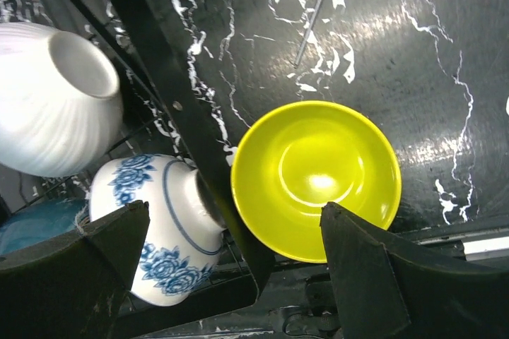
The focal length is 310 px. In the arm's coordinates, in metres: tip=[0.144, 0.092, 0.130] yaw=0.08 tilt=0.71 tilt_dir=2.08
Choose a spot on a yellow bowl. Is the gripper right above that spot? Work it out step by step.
Yellow bowl: at (315, 157)
Where the gripper would land: (283, 163)
Offset right in the image ≈ 0.025 m
Offset up in the image ≈ 0.007 m
Image right, in the arm's axes = (cos(yaw), sin(yaw)) = (cos(0.08), sin(0.08)) = (0.997, 0.080)
Image up, in the arm's axes = (-sin(yaw), cos(yaw)) = (-0.080, 0.997)
Move = offset right × image right + offset up × image up = 0.025 × (0.997, 0.080) + 0.007 × (-0.080, 0.997) = (0.024, 0.009) m
New position = tip + move = (0.144, 0.092) + (0.024, 0.009) = (0.168, 0.101) m
Length of the move = √(0.024² + 0.009²) = 0.026 m
Lined up (within 0.02 m)? 0.026 ≥ 0.02, so no
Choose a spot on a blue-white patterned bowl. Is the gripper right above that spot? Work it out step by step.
Blue-white patterned bowl: at (151, 178)
Where the gripper would land: (283, 163)
Offset right in the image ≈ -0.068 m
Offset up in the image ≈ 0.002 m
Image right, in the arm's axes = (cos(yaw), sin(yaw)) = (cos(0.08), sin(0.08)) = (0.997, 0.080)
Image up, in the arm's axes = (-sin(yaw), cos(yaw)) = (-0.080, 0.997)
Move = offset right × image right + offset up × image up = -0.068 × (0.997, 0.080) + 0.002 × (-0.080, 0.997) = (-0.068, -0.003) m
New position = tip + move = (0.144, 0.092) + (-0.068, -0.003) = (0.076, 0.089) m
Length of the move = √((-0.068)² + (-0.003)²) = 0.068 m
Lined up (within 0.02 m)? 0.068 ≥ 0.02, so no
